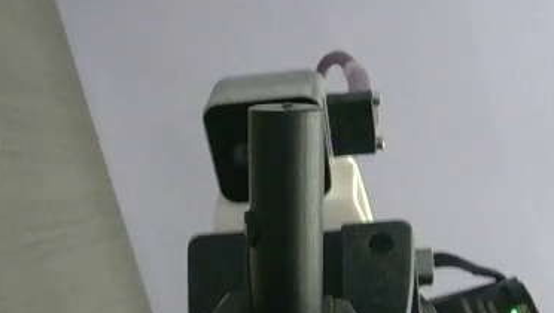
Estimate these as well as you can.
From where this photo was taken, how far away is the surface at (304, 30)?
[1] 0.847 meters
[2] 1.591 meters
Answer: 1
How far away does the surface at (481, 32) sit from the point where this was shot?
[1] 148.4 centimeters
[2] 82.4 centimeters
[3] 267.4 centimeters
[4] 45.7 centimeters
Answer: 2
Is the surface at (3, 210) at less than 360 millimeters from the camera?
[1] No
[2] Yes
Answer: 1
